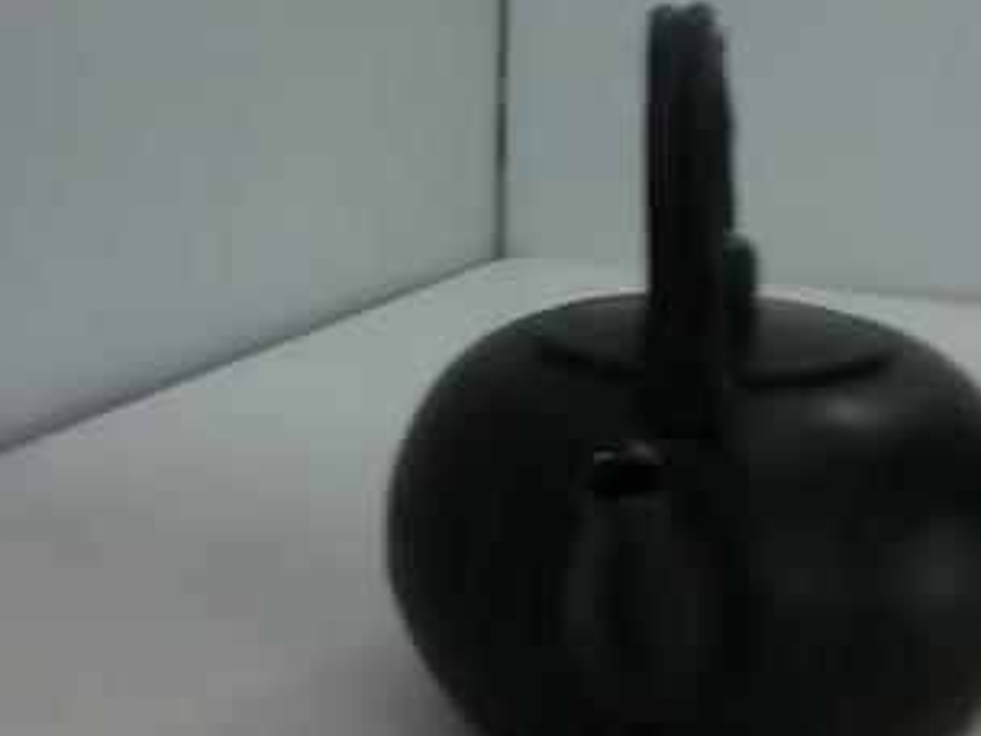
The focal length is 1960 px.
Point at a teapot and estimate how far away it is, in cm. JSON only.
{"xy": [714, 534], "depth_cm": 36.6}
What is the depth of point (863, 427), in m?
0.380
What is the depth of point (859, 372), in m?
0.392
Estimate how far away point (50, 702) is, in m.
0.455
